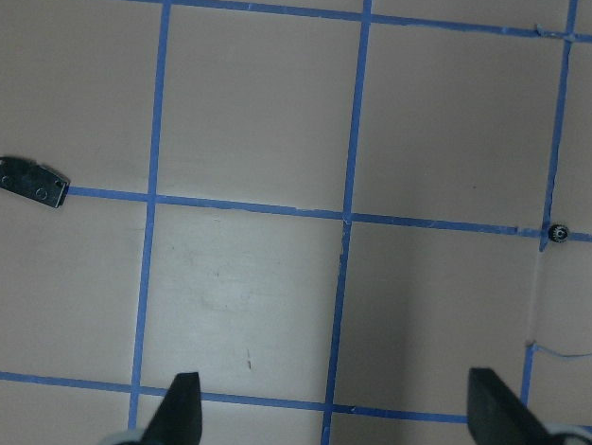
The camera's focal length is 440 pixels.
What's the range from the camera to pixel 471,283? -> Measured from the camera, pixel 471,283 is 0.538 metres away.
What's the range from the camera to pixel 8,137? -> Measured from the camera, pixel 8,137 is 0.534 metres away.
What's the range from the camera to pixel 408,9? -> Measured from the camera, pixel 408,9 is 0.526 metres away.
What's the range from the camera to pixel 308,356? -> Measured from the camera, pixel 308,356 is 0.541 metres away.
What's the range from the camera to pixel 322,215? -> Measured from the camera, pixel 322,215 is 0.536 metres away.
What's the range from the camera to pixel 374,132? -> Measured from the camera, pixel 374,132 is 0.532 metres away.
